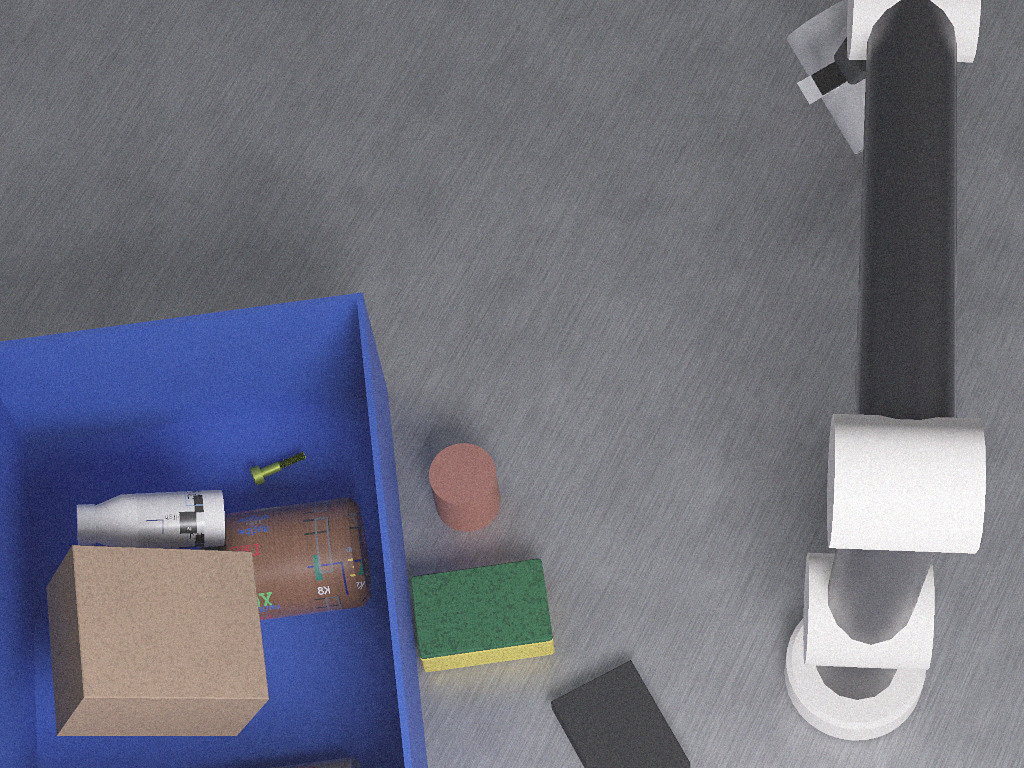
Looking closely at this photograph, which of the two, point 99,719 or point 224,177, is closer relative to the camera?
point 99,719

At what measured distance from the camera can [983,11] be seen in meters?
2.01

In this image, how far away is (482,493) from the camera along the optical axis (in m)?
1.78

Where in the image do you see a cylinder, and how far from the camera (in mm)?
[465,487], 1784 mm

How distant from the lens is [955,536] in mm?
1336

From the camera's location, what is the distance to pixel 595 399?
1871 mm

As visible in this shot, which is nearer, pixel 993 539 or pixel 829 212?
pixel 993 539

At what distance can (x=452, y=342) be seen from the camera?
190.1 centimetres

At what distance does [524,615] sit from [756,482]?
0.22 meters

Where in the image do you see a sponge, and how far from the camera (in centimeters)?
[482, 615], 175.6 centimeters

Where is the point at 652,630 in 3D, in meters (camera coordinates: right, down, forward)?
(0.108, 0.190, 1.782)

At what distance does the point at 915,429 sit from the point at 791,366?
532 mm

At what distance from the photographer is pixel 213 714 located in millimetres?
1642

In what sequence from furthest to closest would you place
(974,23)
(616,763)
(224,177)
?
1. (224,177)
2. (616,763)
3. (974,23)

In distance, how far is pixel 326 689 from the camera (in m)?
1.77

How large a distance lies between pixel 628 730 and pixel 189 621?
1.115ft

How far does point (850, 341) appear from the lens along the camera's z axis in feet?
6.17

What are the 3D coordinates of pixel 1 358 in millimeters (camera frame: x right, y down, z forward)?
(-385, -19, 1747)

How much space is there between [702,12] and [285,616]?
66.0 centimetres
